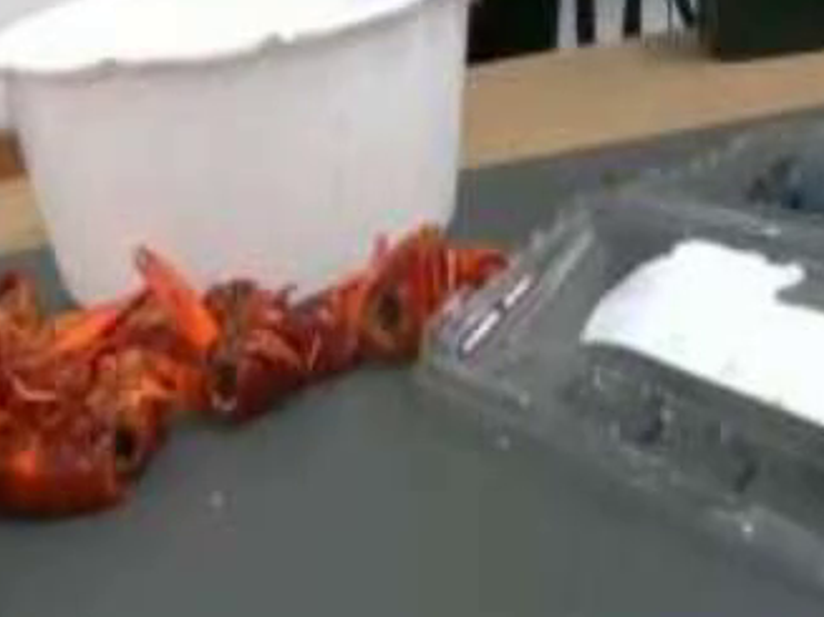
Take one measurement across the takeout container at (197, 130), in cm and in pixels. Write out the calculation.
Real span ≈ 18.2 cm
Endpoints: (25, 152), (460, 98)
Span in the image = √((460 - 25)² + (152 - 98)²) = 438 px
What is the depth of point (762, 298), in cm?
36.1
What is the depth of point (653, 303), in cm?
37.7
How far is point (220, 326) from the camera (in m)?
0.44
